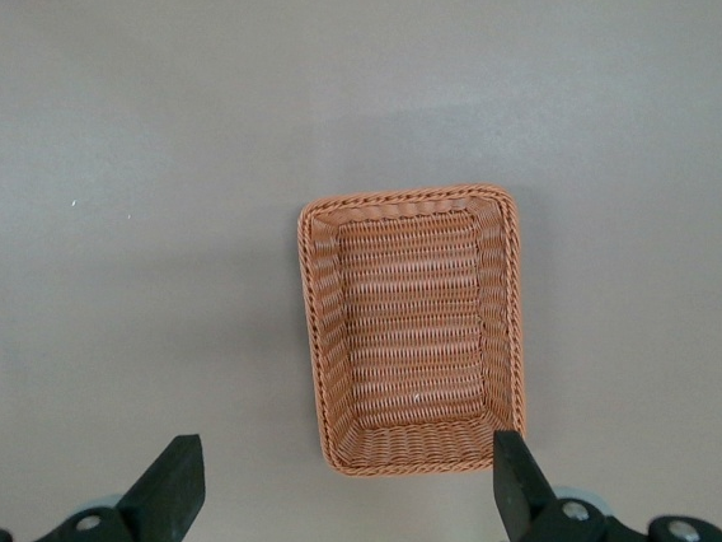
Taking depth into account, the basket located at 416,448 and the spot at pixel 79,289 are 0.48 m apart.
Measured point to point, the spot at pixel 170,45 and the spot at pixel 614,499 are 0.81 m apart.
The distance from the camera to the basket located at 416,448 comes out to 0.62 m.
